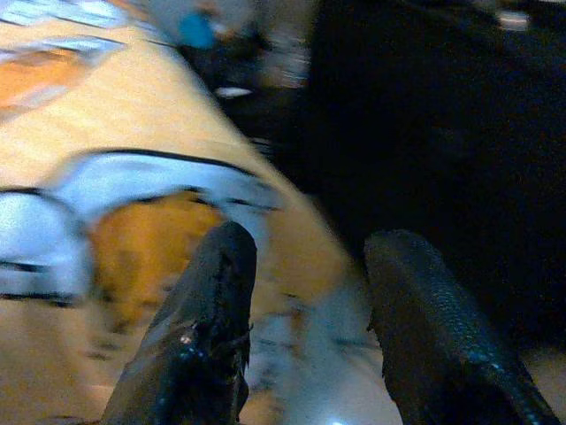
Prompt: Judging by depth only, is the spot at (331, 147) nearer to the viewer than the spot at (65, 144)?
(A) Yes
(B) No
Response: B

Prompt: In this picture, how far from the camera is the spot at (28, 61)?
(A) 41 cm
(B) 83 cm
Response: A

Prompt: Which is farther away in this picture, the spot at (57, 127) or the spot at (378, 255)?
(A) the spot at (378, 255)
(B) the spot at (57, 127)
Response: B

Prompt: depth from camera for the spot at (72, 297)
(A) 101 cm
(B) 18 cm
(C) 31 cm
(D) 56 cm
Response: C

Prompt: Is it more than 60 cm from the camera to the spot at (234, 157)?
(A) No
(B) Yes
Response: A

